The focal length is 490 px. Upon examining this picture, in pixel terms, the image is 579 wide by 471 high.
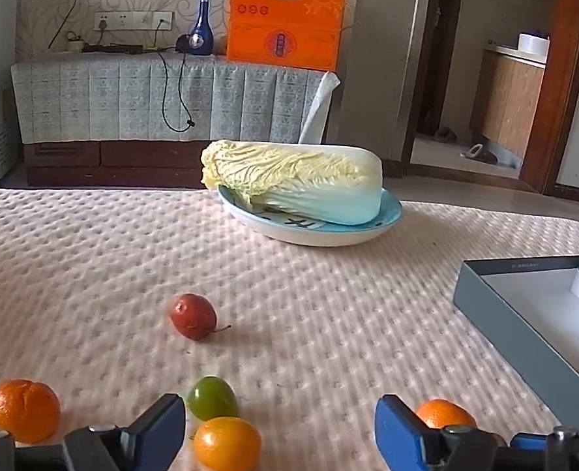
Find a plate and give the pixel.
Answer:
(315,230)

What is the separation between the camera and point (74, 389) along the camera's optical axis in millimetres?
271

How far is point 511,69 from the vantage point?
307.4 centimetres

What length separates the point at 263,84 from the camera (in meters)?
1.734

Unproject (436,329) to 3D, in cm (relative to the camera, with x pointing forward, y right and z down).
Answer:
(38.0, 12.0, 7.5)

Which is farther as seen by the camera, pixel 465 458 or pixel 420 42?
pixel 420 42

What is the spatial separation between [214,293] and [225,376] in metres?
0.100

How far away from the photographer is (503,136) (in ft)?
10.547

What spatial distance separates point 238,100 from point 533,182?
1.922 metres

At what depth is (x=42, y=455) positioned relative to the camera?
83mm

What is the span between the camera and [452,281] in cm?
46.0

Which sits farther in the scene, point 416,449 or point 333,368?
point 333,368

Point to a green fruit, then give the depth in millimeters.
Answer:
(211, 396), 257 millimeters

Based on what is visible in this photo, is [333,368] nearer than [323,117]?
Yes

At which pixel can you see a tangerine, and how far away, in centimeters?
(26, 411), 21.7 centimeters

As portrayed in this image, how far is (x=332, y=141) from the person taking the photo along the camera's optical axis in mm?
2282

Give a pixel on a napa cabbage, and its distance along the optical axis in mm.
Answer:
(293, 179), 502 mm

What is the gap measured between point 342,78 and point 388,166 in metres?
0.502

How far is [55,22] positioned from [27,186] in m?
0.766

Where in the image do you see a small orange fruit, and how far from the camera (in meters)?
(227, 446), 0.225 meters

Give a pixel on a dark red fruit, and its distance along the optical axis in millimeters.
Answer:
[193, 315], 325 millimeters

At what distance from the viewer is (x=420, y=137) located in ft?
11.095

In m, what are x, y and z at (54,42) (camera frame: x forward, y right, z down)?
(1.901, -1.046, -0.900)
